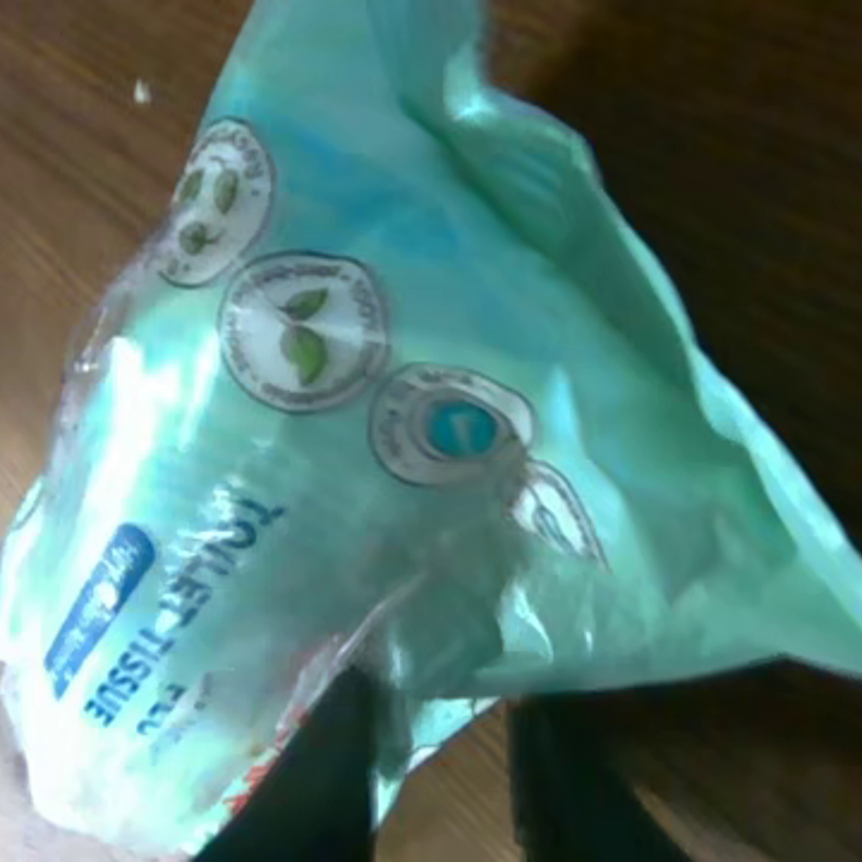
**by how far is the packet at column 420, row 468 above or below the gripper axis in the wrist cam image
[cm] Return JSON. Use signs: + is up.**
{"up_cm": 3.5}

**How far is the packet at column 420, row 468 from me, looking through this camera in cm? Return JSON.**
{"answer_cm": 7.8}

